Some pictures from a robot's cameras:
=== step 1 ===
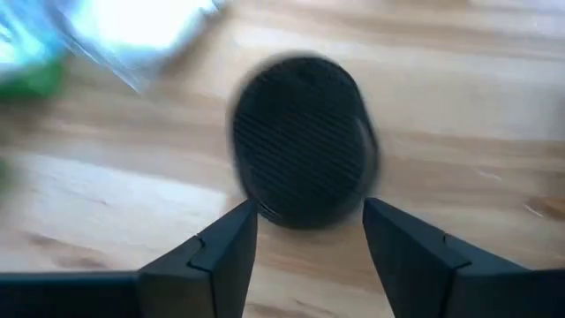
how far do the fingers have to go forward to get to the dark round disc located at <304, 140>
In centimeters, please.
5.9

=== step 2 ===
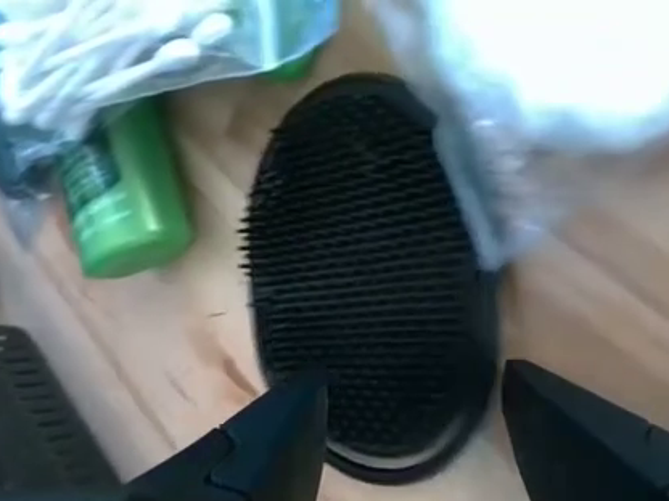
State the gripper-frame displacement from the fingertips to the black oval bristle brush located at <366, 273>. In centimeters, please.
1.3 to the left, 1.7 up, 1.8 forward

